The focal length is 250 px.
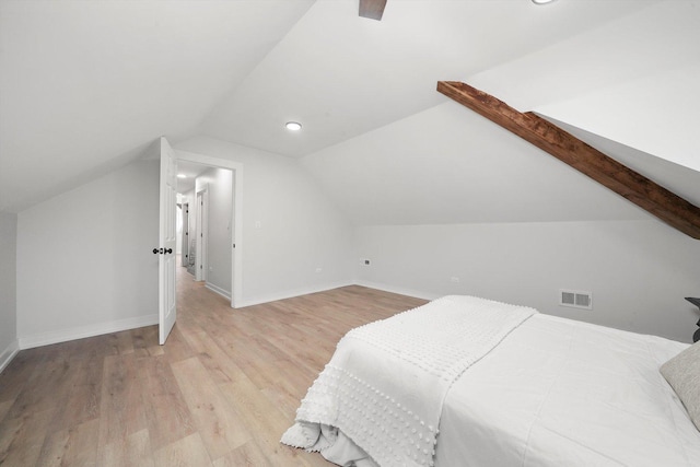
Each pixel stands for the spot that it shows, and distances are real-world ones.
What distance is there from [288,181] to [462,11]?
3232mm

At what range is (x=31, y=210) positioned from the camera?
235 centimetres

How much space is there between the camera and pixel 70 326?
253 cm

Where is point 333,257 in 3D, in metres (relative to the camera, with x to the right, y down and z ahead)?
(-0.33, 0.47, 4.94)

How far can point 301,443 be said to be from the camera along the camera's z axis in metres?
1.34

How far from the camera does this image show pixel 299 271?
438 cm

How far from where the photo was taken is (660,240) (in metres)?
2.48

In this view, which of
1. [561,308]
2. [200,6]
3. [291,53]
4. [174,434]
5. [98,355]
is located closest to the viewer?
[200,6]

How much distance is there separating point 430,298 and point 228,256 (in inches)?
135

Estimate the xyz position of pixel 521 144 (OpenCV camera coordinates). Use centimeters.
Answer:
(162, -84, 238)

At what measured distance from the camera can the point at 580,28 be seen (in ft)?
4.96

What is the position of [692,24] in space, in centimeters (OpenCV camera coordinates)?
(179, -109, 131)

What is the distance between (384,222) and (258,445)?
12.6ft

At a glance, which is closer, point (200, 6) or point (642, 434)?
point (642, 434)

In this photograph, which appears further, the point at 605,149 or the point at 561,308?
the point at 561,308

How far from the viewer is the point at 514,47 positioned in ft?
5.54

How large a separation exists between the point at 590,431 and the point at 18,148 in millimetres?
2662

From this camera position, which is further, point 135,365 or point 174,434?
point 135,365

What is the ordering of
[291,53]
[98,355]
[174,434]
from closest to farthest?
[174,434]
[291,53]
[98,355]

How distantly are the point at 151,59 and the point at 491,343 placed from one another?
7.30ft

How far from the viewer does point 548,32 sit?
5.08ft

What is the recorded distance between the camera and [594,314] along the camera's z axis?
9.36 feet

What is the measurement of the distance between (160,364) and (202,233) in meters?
3.87
